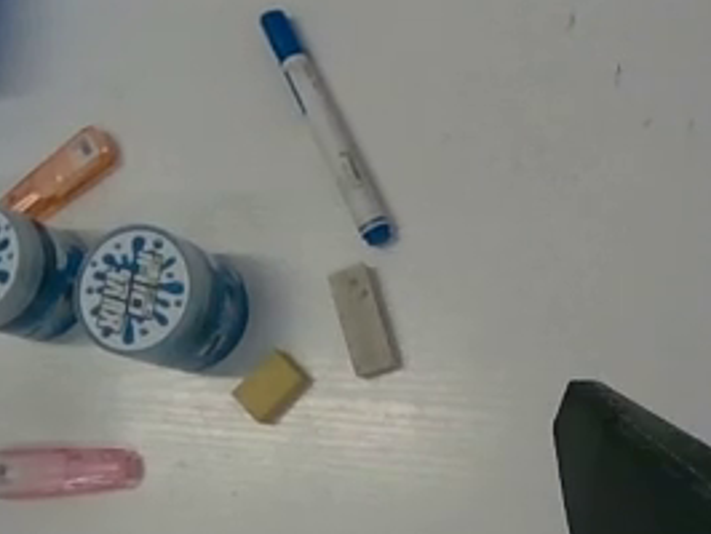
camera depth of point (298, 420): 0.527 m
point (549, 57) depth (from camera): 0.529 m
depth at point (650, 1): 0.520 m
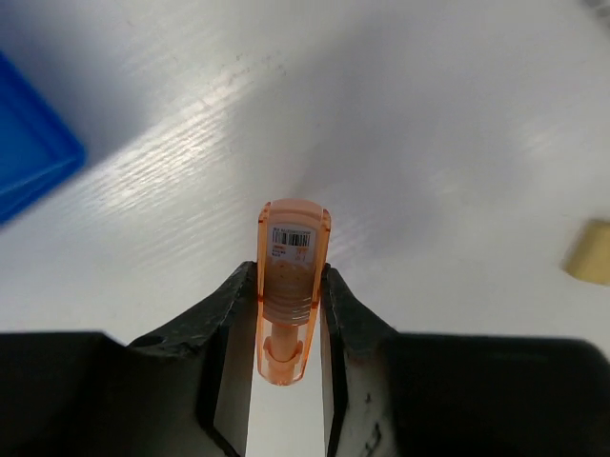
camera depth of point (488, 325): 0.223 m
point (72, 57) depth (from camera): 0.152 m
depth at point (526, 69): 0.168 m
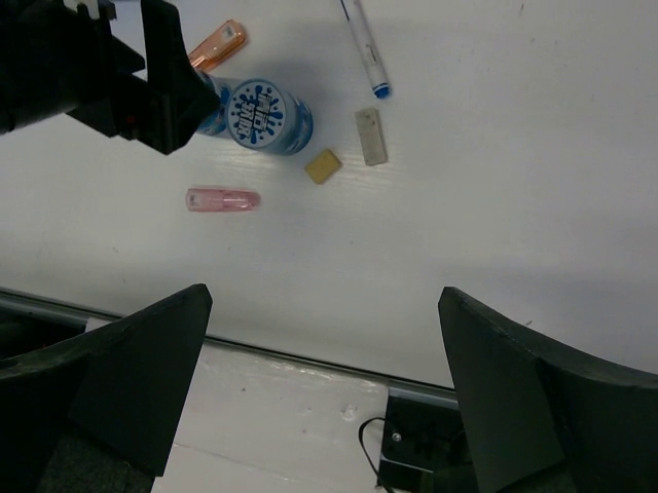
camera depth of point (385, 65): 0.395 m
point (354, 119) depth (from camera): 0.410 m
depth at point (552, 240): 0.374 m
